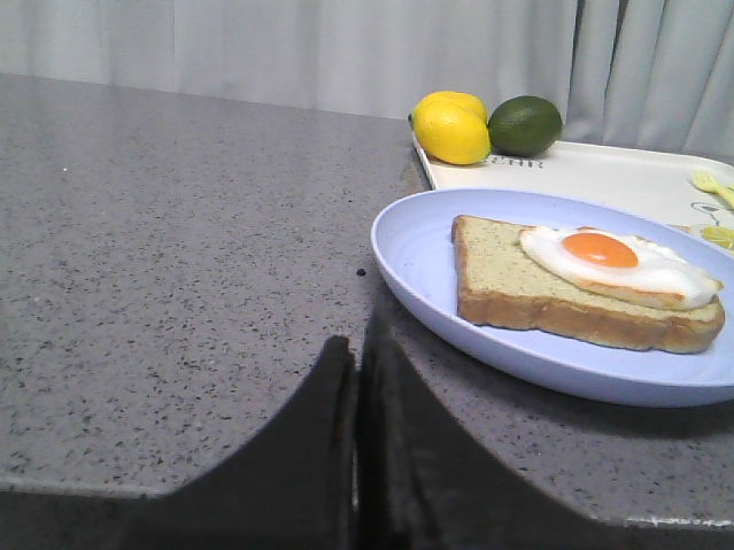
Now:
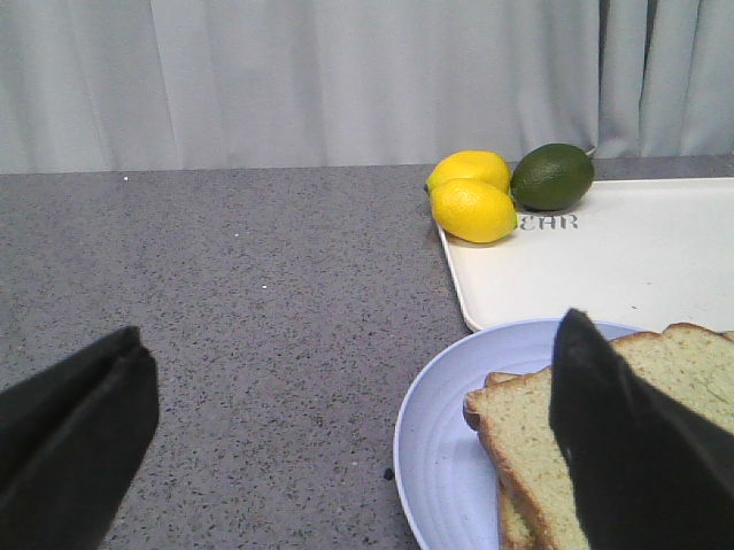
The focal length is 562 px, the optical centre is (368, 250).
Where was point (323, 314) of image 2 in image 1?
[307, 185]
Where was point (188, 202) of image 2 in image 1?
[182, 111]
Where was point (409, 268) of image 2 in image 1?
[388, 171]
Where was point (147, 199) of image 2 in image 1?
[142, 104]
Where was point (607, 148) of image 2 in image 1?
[573, 128]
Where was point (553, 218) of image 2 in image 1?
[521, 161]
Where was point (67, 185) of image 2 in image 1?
[63, 87]
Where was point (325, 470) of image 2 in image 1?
[304, 264]
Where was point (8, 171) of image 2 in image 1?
[5, 71]
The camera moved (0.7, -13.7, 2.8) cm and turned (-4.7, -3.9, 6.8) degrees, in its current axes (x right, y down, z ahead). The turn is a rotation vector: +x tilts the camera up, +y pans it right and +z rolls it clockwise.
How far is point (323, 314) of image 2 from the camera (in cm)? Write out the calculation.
Same point in image 1: (307, 185)
Lens distortion: small
Without the rotation = (307, 185) rotated by (4.7, 3.9, -6.8) degrees = (335, 144)
Parallax in y = 144 - 314 = -170 px
Pixels from centre = 144 - 250 = -106 px
Depth = (focal length * move down - pixels from centre * move ahead) / parallax = (562 * (-13.7) - (-106) * 2.8) / (-170) = (-7699.4 - (-296.8)) / (-170) = -7402.6 / (-170) = 43.5 cm
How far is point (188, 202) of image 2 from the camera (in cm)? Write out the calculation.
Same point in image 1: (182, 111)
Lens distortion: small
Without the rotation = (182, 111) rotated by (4.7, 3.9, -6.8) degrees = (202, 86)
Parallax in y = 86 - 202 = -116 px
Pixels from centre = 86 - 250 = -164 px
Depth = (focal length * move down - pixels from centre * move ahead) / parallax = (562 * (-13.7) - (-164) * 2.8) / (-116) = (-7699.4 - (-459.2)) / (-116) = -7240.2 / (-116) = 62.4 cm
